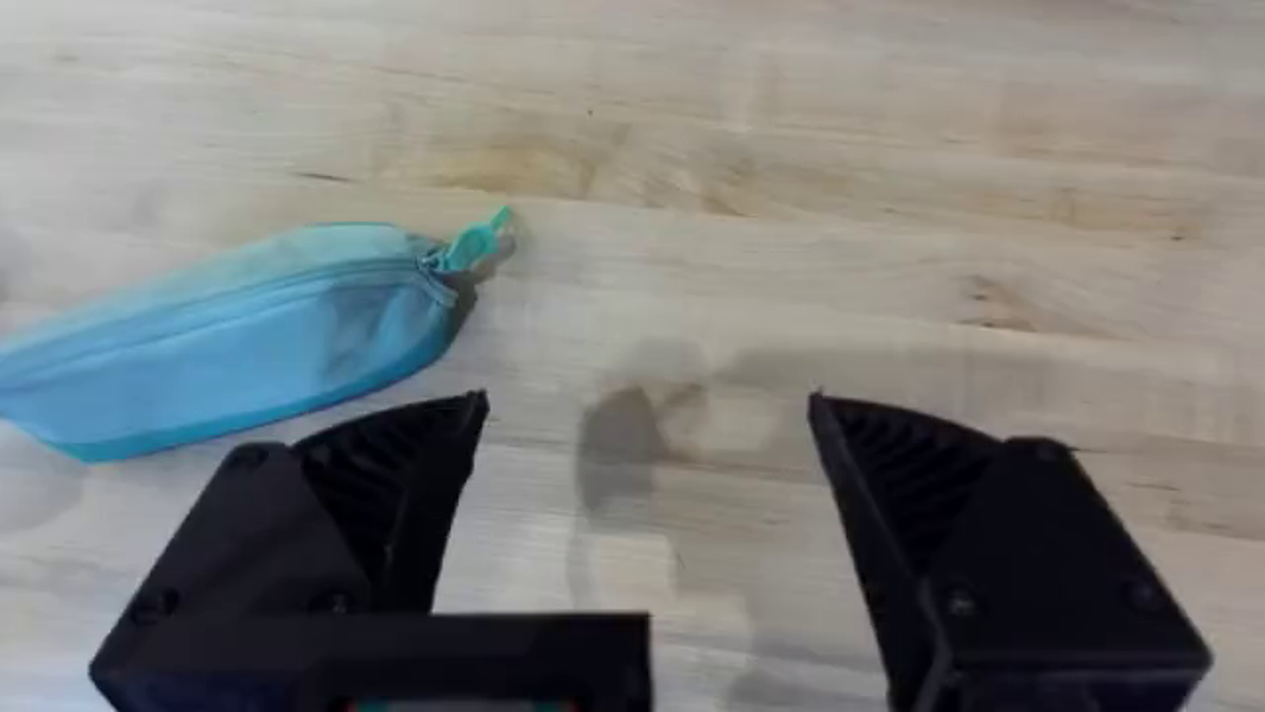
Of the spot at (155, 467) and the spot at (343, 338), the spot at (343, 338) is higher.
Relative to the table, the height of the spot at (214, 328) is 85 millimeters.
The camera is 382 millimeters above the table.
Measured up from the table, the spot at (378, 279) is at 69 millimeters.
